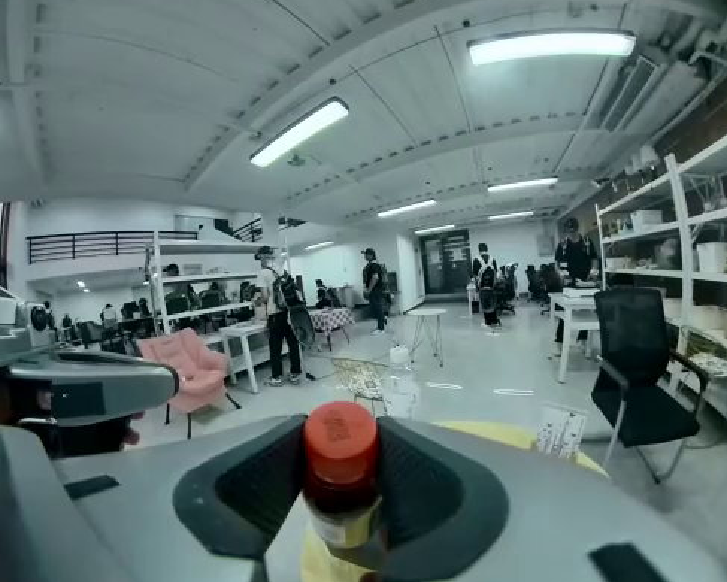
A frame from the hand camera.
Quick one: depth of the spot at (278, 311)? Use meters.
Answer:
About 2.588 meters.
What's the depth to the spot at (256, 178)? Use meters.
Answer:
About 3.219 meters.
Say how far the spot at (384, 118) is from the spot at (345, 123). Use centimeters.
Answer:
About 44.9 centimeters.
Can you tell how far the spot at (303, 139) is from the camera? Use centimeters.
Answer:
About 192.0 centimeters.
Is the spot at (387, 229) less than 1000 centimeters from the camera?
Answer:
Yes.
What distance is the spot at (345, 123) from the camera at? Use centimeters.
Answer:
About 231.4 centimeters.
